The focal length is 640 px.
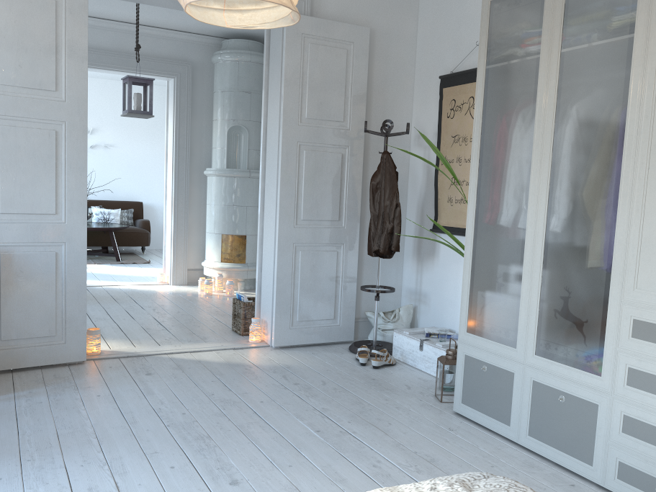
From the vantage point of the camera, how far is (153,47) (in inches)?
276

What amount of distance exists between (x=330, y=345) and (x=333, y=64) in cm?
205

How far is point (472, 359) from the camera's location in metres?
3.28

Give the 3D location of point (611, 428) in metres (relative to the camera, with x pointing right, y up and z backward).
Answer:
(1.13, -0.73, -2.53)

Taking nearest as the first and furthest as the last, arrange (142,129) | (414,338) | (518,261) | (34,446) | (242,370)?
(34,446)
(242,370)
(414,338)
(518,261)
(142,129)

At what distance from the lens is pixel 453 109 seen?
4.53 metres

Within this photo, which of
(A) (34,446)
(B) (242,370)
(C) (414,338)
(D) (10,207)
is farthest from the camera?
(C) (414,338)

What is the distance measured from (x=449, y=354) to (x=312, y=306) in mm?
1333

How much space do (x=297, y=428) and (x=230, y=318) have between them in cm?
265

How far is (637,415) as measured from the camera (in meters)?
2.43

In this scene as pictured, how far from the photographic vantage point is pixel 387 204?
446 centimetres

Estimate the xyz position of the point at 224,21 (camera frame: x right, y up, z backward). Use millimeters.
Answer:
(-291, 630, -1807)

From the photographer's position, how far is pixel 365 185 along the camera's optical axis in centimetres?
490

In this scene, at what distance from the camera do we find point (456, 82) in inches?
177

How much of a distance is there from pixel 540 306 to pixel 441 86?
6.41 feet

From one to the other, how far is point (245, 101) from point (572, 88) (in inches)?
132

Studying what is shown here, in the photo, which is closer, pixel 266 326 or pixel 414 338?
pixel 414 338

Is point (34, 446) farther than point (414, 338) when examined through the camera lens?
No

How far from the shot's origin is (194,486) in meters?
2.43

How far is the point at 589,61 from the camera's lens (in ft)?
16.8

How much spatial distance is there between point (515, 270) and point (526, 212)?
54cm

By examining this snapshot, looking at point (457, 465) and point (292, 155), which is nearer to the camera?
point (457, 465)

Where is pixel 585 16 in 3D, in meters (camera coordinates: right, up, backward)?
(2.03, 1.81, -5.10)
